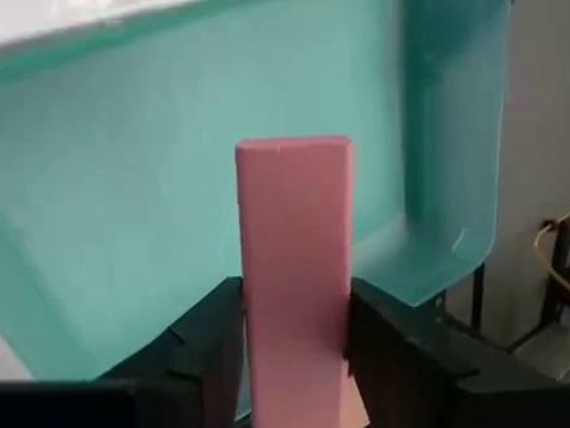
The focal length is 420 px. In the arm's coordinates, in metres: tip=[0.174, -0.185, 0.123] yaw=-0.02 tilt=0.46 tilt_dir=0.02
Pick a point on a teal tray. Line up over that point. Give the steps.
Teal tray: at (96, 219)
Where the gripper would land: (287, 301)
Gap right in the picture ≈ -0.033 m
Gap up in the picture ≈ -0.012 m, after correcting for the viewing angle (in raw pixels, the point is above the landing spot)
Picture right, in the arm's axes = (cos(yaw), sin(yaw)) = (cos(-0.02), sin(-0.02)) = (1.000, -0.020)
Picture up, in the arm's axes = (-sin(yaw), cos(yaw)) = (0.020, 1.000)
Move = gap right × picture right + gap up × picture up = -0.033 × (1.000, -0.020) + (-0.012) × (0.020, 1.000) = (-0.033, -0.011) m
Target = tip + move = (0.174, -0.185) + (-0.033, -0.011) = (0.141, -0.196) m
Distance to move = √((-0.033)² + (-0.011)²) = 0.035 m
Already lined up (within 0.02 m)? 0.035 ≥ 0.02, so no
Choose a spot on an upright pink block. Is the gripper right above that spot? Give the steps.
Upright pink block: at (293, 276)
Where the gripper would land: (287, 301)
Gap right in the picture ≈ -0.005 m
Gap up in the picture ≈ 0.012 m
Picture right, in the arm's axes = (cos(yaw), sin(yaw)) = (cos(-0.02), sin(-0.02)) = (1.000, -0.020)
Picture up, in the arm's axes = (-sin(yaw), cos(yaw)) = (0.020, 1.000)
Move = gap right × picture right + gap up × picture up = -0.005 × (1.000, -0.020) + 0.012 × (0.020, 1.000) = (-0.005, 0.012) m
Target = tip + move = (0.174, -0.185) + (-0.005, 0.012) = (0.169, -0.173) m
Distance to move = √((-0.005)² + 0.012²) = 0.013 m
Lined up (within 0.02 m)? 0.013 < 0.02, so yes
